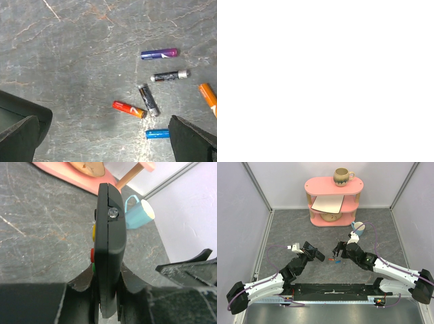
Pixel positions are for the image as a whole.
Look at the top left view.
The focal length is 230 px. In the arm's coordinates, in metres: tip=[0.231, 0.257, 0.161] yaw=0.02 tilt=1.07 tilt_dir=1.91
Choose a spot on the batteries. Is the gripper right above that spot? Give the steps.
Batteries: at (149, 99)
Where the gripper would land: (165, 119)
Gap right in the image ≈ -0.017 m
Gap up in the image ≈ 0.024 m
Image right, in the arm's axes = (cos(yaw), sin(yaw)) = (cos(0.02), sin(0.02)) = (1.000, 0.020)
Image up, in the arm's axes = (-sin(yaw), cos(yaw)) = (-0.020, 1.000)
Move = gap right × image right + gap up × image up = -0.017 × (1.000, 0.020) + 0.024 × (-0.020, 1.000) = (-0.017, 0.024) m
Goal = tip + move = (0.231, 0.257) + (-0.017, 0.024) = (0.214, 0.281) m
Distance to move = √((-0.017)² + 0.024²) = 0.029 m
Lined up (within 0.02 m)? 0.029 ≥ 0.02, so no
